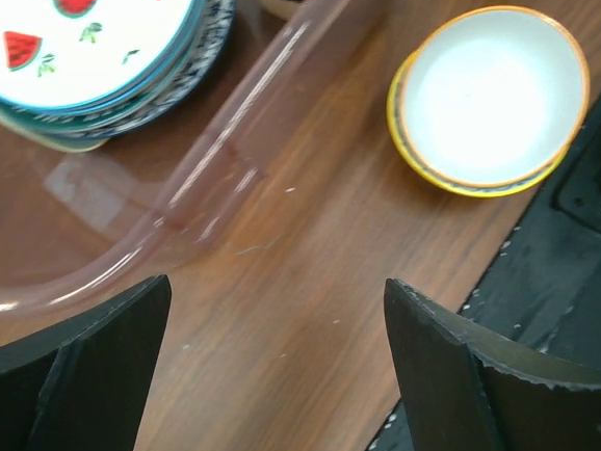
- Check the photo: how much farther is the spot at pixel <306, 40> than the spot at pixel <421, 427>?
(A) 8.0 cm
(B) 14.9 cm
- A
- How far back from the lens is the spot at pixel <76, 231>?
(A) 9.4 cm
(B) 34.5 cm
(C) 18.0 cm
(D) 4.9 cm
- B
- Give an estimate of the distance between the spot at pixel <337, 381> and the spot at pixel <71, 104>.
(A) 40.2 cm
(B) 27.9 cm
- B
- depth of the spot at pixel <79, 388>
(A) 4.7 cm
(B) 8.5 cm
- B
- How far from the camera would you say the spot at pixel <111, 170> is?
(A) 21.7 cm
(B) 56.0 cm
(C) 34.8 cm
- C
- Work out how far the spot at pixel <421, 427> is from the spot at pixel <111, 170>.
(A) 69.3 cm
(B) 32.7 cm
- B
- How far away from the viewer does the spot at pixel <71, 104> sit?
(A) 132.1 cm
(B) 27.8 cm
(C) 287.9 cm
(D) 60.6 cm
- B
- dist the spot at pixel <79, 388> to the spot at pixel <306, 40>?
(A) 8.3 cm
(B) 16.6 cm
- B
